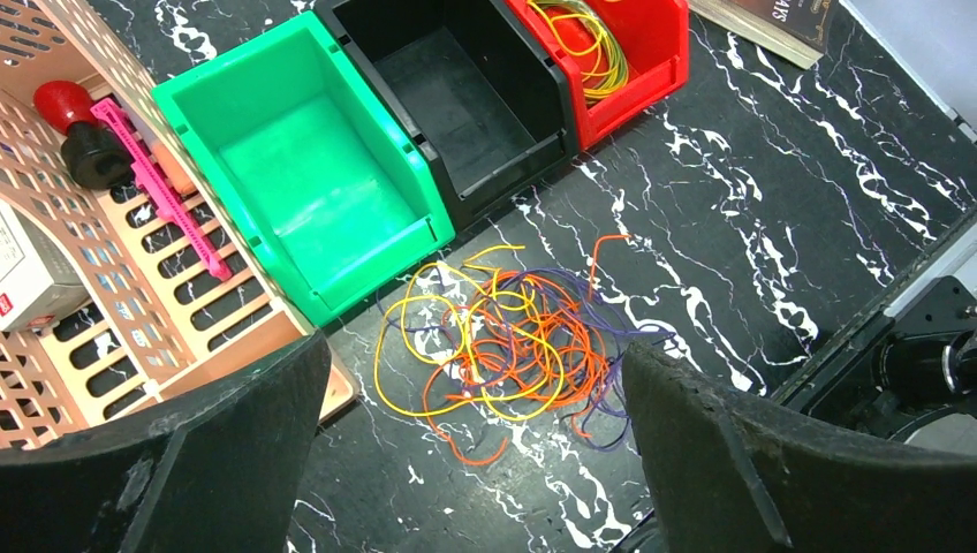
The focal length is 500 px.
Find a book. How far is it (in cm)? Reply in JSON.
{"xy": [798, 40], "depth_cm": 45.5}
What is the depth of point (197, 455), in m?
0.080
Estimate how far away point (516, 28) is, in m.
0.355
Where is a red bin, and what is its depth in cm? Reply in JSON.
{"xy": [645, 23], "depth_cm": 41.0}
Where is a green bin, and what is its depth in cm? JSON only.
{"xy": [310, 161], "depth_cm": 39.7}
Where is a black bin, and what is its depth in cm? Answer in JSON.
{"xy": [466, 80], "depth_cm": 42.8}
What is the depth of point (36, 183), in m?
0.297
